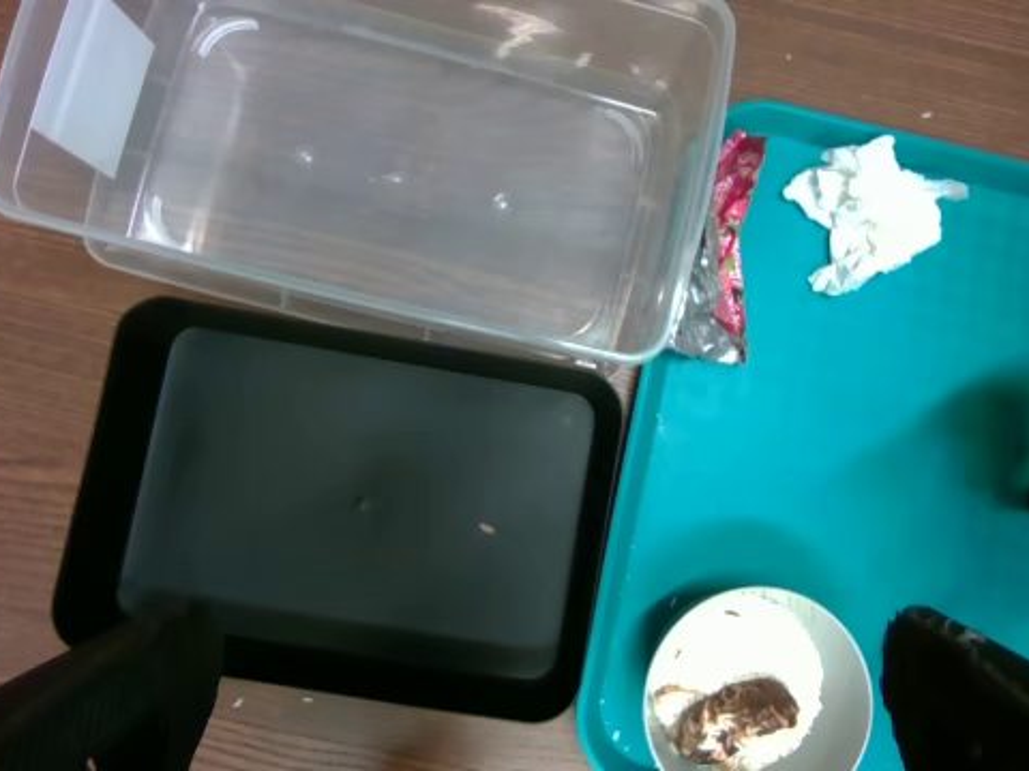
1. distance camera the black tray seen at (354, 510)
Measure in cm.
Maybe 39.5 centimeters.
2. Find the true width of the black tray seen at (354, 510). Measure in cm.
Roughly 19.7 centimeters.
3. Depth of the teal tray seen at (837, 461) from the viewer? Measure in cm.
The depth is 41.7 centimeters.
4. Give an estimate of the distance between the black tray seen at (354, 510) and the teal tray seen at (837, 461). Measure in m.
Looks like 0.285 meters.
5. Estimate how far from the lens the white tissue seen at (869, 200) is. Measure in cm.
The depth is 40.2 centimeters.
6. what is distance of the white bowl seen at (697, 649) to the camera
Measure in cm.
The camera is 39.0 centimeters from the white bowl seen at (697, 649).
